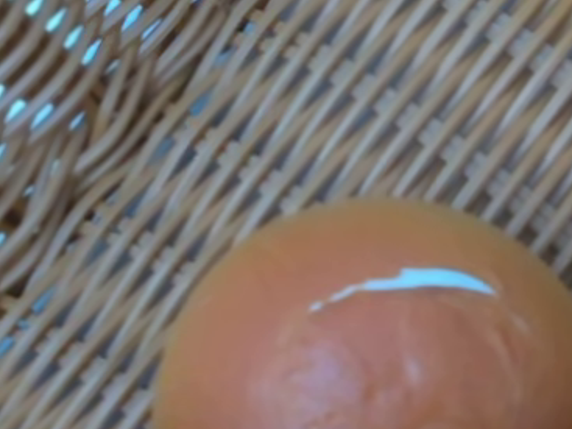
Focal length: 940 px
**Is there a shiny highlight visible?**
Yes, there is.

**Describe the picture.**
A smooth, shiny, rounded orange object sits on a woven wicker surface, seen close up and slightly blurred.

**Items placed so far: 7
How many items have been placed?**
7 items.

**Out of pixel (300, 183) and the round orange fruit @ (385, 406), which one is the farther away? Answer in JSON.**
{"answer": "pixel (300, 183)"}

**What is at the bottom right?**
A shiny, rounded orange object.

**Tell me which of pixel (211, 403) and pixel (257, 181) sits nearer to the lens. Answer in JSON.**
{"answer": "pixel (211, 403)"}

